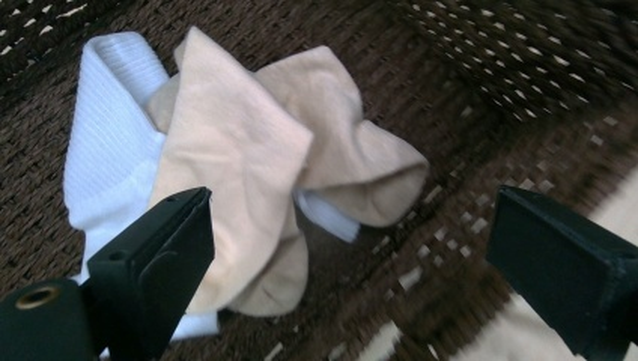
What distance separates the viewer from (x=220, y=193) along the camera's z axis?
0.180m

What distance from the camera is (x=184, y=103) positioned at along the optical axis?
171 mm

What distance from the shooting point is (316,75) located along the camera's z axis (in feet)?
0.621

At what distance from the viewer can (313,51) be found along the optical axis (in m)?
0.187

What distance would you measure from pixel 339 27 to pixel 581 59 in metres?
0.141

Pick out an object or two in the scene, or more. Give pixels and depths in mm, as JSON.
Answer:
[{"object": "socks", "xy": [249, 151], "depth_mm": 168}]

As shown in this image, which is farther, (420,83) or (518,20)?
(420,83)

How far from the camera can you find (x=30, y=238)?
0.199 m

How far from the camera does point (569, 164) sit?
135 millimetres

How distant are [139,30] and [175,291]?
20.5 centimetres

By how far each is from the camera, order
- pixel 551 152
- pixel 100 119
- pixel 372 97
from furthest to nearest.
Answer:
pixel 372 97 → pixel 100 119 → pixel 551 152

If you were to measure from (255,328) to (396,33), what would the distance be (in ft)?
0.716

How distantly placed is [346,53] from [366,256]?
5.42 inches

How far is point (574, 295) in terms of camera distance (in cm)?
6.7

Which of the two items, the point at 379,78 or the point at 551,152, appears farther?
the point at 379,78

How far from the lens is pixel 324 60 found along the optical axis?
18.7cm

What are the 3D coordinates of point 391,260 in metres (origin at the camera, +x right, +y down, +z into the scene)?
(0.041, 0.046, 0.186)

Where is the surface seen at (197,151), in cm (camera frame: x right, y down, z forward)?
(-6.4, -1.6, 17.3)
